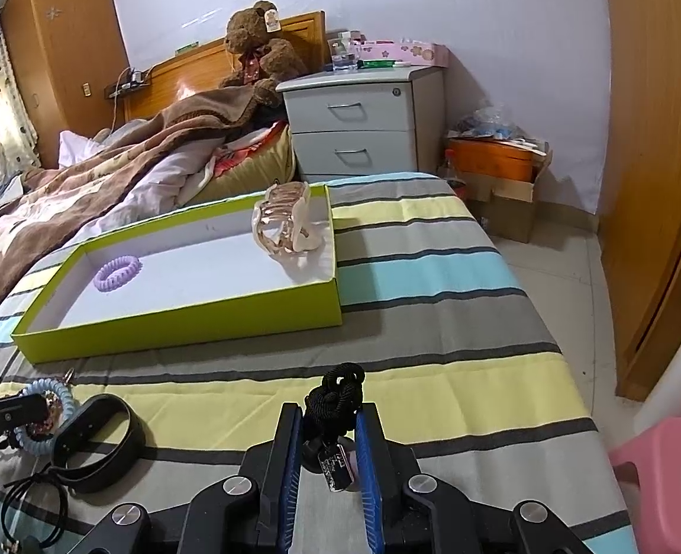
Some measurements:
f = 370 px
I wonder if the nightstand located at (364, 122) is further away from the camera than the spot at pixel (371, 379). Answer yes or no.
yes

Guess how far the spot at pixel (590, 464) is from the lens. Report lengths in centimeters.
12.1 cm

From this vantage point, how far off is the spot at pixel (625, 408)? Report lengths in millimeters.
600 mm

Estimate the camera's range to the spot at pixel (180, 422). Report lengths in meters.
0.172 m

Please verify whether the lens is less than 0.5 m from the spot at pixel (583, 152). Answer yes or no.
no

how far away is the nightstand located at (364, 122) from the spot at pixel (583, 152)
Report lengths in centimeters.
82.8 cm

